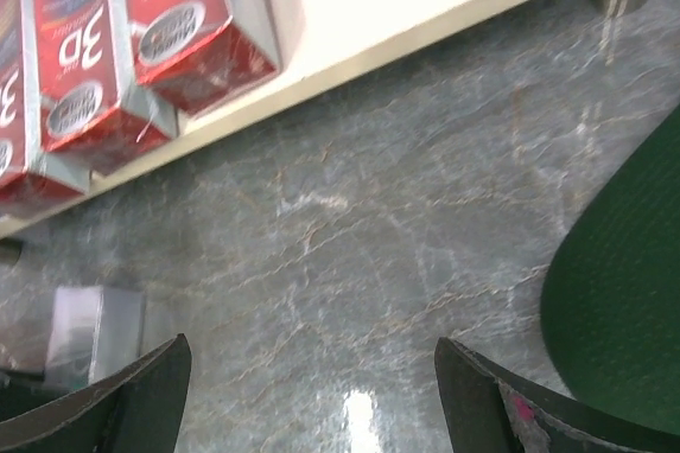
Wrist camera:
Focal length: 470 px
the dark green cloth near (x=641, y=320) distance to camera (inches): 6.8
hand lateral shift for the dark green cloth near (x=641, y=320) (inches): 4.9 right
